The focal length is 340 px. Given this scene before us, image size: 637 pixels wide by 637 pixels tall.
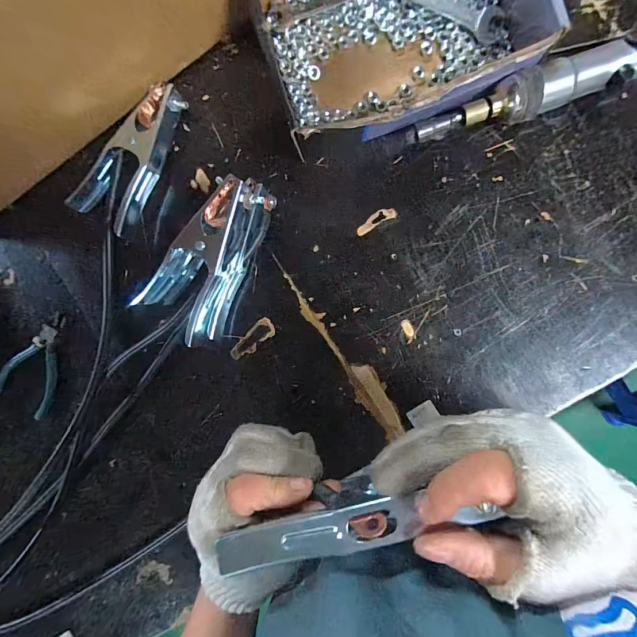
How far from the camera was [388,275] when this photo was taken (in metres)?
0.36

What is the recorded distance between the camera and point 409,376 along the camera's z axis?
359 millimetres

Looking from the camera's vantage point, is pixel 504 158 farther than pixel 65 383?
No

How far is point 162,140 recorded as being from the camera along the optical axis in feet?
1.17

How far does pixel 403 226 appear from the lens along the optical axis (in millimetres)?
356

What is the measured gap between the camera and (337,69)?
0.35 m

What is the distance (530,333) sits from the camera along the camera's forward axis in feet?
1.13

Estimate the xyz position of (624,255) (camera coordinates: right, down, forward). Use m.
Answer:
(0.307, -0.063, 0.337)

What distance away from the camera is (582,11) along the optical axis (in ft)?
1.11

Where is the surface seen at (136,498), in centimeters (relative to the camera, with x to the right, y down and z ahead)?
(-22.0, 21.7, 40.5)

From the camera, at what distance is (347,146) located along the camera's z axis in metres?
0.37

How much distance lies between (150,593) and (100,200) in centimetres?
45.6

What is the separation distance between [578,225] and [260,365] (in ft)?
1.19

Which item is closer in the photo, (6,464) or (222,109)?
(222,109)

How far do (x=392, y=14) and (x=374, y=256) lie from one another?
0.25 meters

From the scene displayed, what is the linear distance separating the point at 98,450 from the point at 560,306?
1.735ft

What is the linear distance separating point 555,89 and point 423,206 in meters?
0.15

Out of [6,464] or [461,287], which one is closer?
[461,287]

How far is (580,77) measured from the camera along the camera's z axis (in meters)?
0.31

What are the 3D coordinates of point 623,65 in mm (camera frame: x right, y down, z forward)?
(276, -229, 304)

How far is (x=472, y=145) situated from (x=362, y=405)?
0.969ft
